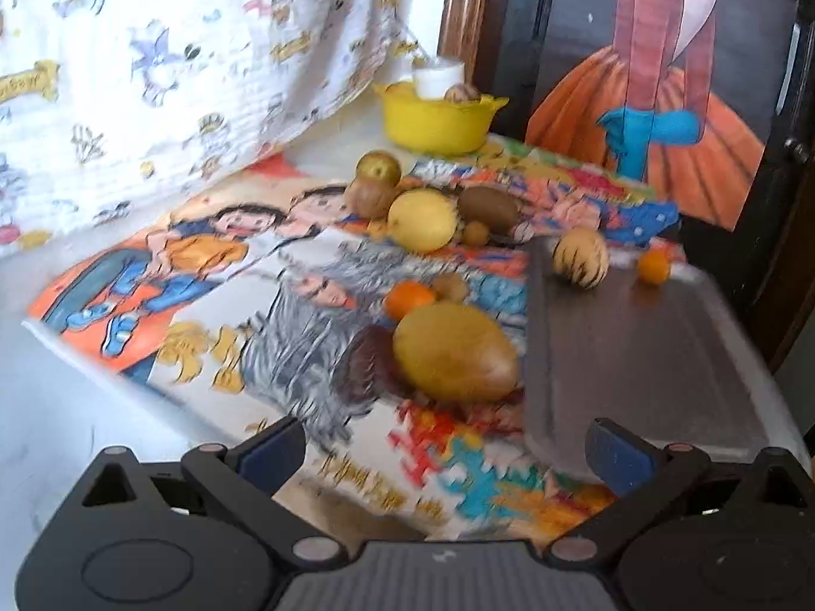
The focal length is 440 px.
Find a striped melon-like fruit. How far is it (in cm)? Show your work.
Pixel: (581, 256)
Edges: (555, 246), (609, 267)
Size in pixels = sqrt((609 - 555)^2 + (267 - 246)^2) = 58 px
Actual size ≈ 5.1 cm
Distance = focal length * actual size / size in pixels = 440 * 5.1 / 58 = 38.7 cm
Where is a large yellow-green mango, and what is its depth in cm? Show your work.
Pixel: (455, 351)
Edges: (396, 361), (514, 345)
Size in pixels = sqrt((514 - 396)^2 + (361 - 345)^2) = 119 px
Actual size ≈ 6.3 cm
Distance = focal length * actual size / size in pixels = 440 * 6.3 / 119 = 23.3 cm
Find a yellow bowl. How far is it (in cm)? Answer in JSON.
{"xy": [436, 123], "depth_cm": 60.2}
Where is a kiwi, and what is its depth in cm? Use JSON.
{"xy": [489, 206], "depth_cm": 42.1}
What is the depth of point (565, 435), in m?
0.231
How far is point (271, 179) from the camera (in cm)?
48.1
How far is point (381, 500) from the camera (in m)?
0.174
